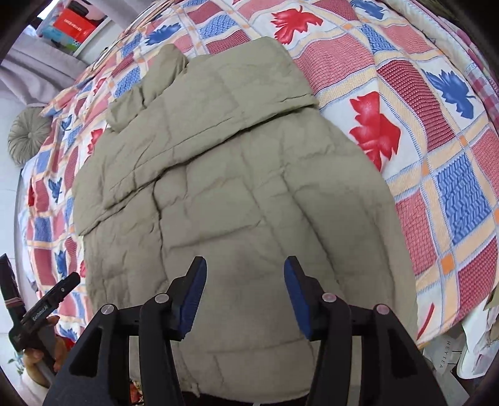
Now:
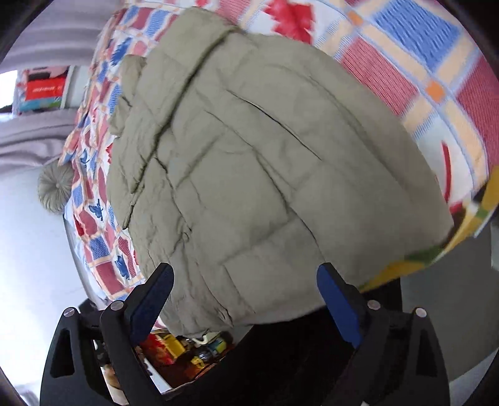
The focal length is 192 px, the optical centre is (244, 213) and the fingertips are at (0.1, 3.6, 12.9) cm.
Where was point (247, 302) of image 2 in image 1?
[230, 387]
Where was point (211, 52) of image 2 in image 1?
[281, 117]
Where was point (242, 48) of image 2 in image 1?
[319, 136]
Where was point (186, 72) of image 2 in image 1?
[241, 121]
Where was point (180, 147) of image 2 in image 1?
[192, 205]
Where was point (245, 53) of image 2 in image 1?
[320, 146]
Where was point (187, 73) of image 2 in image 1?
[243, 123]
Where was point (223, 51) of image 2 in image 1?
[295, 126]
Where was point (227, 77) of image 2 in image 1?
[289, 162]
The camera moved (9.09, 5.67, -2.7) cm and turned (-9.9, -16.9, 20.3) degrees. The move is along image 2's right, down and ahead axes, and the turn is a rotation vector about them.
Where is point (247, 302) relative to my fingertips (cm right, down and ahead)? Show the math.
Match in image 1: (230, 387)
Lens distortion: too large to triangulate
Depth ≈ 19.4 cm
Right of the camera ≈ 0.3 cm
Down from the camera ≈ 9.7 cm
From the fingertips = (right, down, depth) - fingertips = (0.3, 9.7, 19.4) - (0.1, 3.6, 12.9) = (0.2, 6.1, 6.5) cm
If I closed now, would that point be between the fingertips? no
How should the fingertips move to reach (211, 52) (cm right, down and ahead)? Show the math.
Match in image 1: (281, 117)
Lens distortion: too large to triangulate
Depth ≈ 18.6 cm
Right of the camera ≈ -4.4 cm
Down from the camera ≈ -21.4 cm
From the fingertips = (right, down, depth) - fingertips = (-4.4, -21.4, 18.6) - (0.1, 3.6, 12.9) = (-4.5, -25.0, 5.7) cm
If I closed now, would that point be between the fingertips? no
